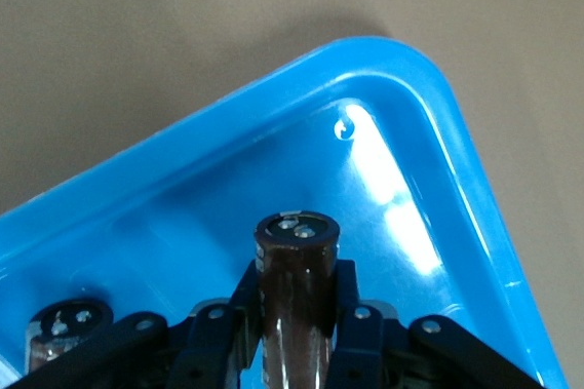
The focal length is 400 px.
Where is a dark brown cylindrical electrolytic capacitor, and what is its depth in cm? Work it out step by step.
Location: (296, 240)
Edge pixels: (262, 300), (334, 300)
Apparent span = 334 − 262 = 72 px
Physical span ≈ 2.4 cm
Depth = focal length × physical span / apparent span = 400 × 2.4 / 72 = 13.3 cm
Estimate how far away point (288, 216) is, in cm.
14.5
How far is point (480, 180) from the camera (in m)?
0.15
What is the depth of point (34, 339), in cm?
15.0
